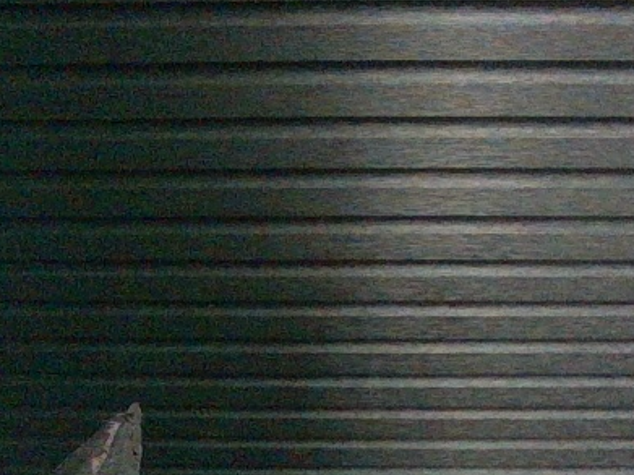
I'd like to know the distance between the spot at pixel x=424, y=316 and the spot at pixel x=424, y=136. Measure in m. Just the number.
0.089
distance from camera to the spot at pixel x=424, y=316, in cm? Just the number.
31.1
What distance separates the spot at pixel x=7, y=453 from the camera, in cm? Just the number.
35.3
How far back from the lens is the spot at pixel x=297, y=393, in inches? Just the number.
13.2
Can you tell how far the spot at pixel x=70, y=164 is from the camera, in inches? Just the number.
11.3
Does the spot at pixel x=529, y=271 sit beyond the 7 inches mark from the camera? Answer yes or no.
yes
